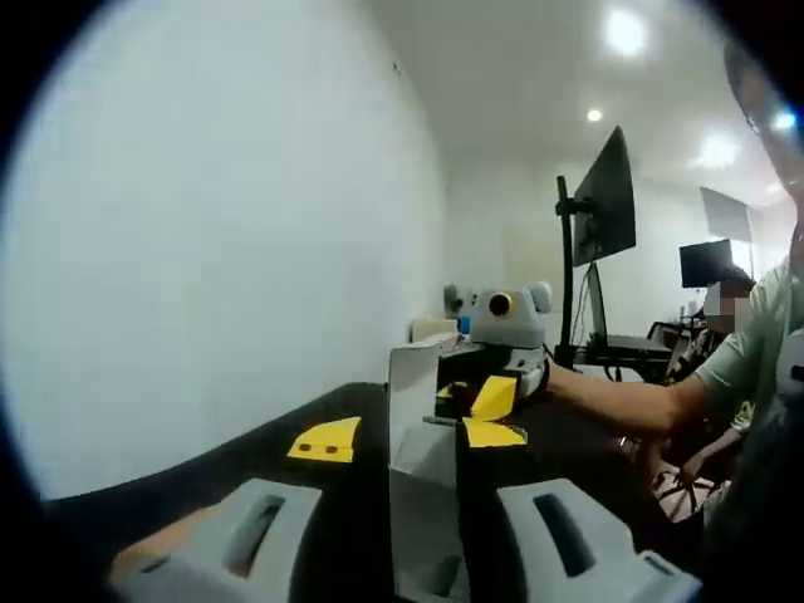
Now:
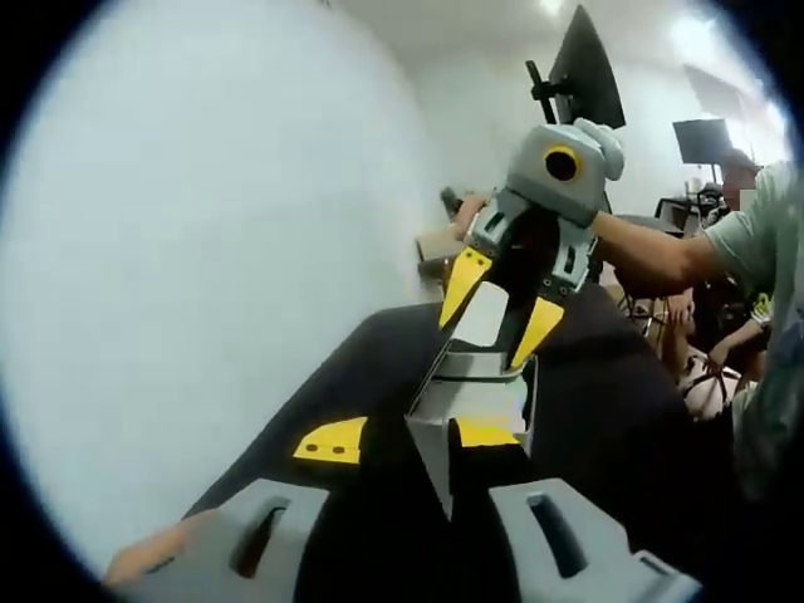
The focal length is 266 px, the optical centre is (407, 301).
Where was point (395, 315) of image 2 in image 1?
[374, 390]
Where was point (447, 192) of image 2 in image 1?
[450, 290]
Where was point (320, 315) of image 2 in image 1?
[303, 367]
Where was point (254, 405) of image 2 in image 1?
[212, 424]
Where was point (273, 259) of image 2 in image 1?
[276, 295]
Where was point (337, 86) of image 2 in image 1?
[381, 154]
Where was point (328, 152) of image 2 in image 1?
[356, 215]
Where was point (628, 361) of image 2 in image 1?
[603, 465]
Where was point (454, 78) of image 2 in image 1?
[485, 177]
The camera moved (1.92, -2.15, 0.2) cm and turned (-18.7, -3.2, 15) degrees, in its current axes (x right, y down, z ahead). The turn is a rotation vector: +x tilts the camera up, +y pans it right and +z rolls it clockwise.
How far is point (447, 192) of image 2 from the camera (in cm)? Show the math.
Match in image 1: (450, 290)
Lens distortion: small
Without the rotation = (450, 290) rotated by (18.7, 3.2, -15) degrees = (453, 185)
Parallax in y = 185 - 192 = -7 px, too small to triangulate
Estimated depth ≈ 210.5 cm
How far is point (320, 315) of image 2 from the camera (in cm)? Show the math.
Match in image 1: (303, 367)
Lens distortion: too large to triangulate
Estimated depth ≈ 62.9 cm
